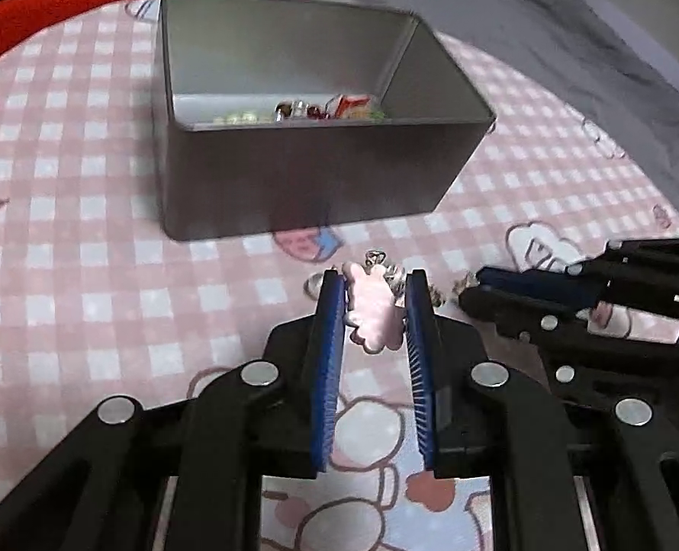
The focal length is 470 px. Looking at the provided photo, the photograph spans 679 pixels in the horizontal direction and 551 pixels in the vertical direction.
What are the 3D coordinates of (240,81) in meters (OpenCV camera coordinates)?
(-0.056, -0.103, 0.238)

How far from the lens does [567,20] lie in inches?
41.22

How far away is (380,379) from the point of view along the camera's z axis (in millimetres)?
190

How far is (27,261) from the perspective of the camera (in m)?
0.16

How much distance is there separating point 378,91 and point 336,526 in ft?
0.79

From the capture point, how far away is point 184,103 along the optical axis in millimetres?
231

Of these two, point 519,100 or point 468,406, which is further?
point 519,100

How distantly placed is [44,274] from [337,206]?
0.13 metres

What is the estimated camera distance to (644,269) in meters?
0.18

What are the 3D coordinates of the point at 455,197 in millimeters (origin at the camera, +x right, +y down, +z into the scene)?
(66, -44, 261)

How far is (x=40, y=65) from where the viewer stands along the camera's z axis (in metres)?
0.21

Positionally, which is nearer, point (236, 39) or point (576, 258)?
point (236, 39)

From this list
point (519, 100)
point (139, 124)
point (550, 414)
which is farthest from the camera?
point (519, 100)

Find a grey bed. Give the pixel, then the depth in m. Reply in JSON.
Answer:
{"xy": [487, 3], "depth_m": 0.928}

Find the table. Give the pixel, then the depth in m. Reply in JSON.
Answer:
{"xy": [67, 308], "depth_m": 0.163}

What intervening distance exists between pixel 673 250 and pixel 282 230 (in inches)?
7.38

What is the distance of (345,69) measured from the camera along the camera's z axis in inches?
10.03

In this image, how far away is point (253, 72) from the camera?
0.775 feet

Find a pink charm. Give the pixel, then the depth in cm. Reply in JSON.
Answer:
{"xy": [370, 317], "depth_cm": 12.5}

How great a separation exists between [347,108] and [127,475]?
24.6cm
